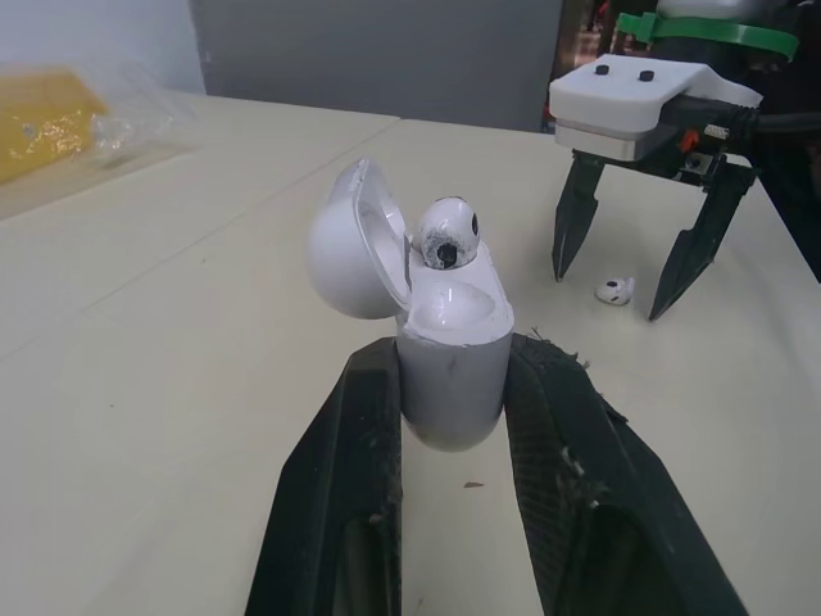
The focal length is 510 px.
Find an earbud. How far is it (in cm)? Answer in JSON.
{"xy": [449, 236], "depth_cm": 9.2}
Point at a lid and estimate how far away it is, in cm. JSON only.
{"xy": [361, 276], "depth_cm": 8.1}
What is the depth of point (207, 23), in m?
0.826
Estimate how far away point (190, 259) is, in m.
0.321
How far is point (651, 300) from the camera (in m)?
0.285
